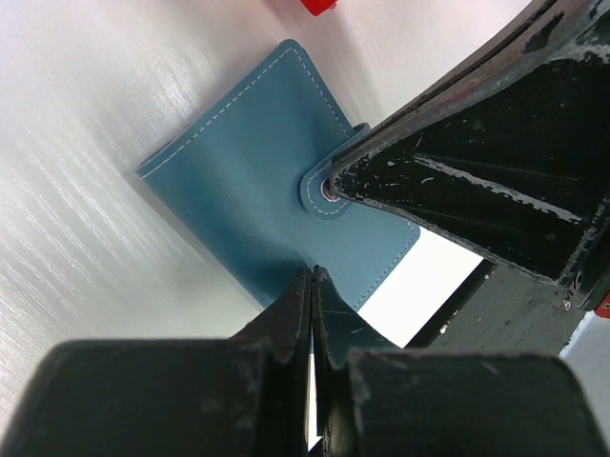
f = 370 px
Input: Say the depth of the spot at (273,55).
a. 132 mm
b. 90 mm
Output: a.
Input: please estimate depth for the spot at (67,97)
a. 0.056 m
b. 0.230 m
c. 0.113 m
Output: c.
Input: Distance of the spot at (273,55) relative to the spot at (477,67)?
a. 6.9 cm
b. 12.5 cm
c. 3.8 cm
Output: a.
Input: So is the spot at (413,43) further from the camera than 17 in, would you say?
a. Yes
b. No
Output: b.
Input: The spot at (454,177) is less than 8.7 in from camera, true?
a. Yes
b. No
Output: a.
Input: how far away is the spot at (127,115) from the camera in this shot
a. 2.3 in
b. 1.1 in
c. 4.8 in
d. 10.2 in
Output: c.
